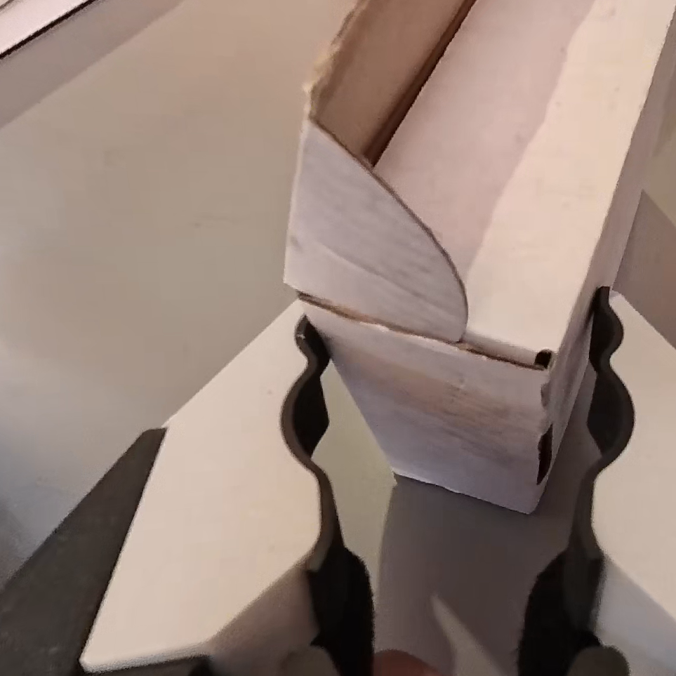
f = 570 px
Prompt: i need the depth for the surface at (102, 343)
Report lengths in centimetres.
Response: Approximately 26.8 centimetres

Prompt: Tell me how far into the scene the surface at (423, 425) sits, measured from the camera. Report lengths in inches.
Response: Approximately 5.5 inches

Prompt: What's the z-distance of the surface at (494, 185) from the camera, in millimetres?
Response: Approximately 113 millimetres

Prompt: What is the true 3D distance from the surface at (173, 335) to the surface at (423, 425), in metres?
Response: Approximately 0.150 metres

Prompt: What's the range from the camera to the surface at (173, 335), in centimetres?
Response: Approximately 25.9 centimetres

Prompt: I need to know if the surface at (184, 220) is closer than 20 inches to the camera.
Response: Yes

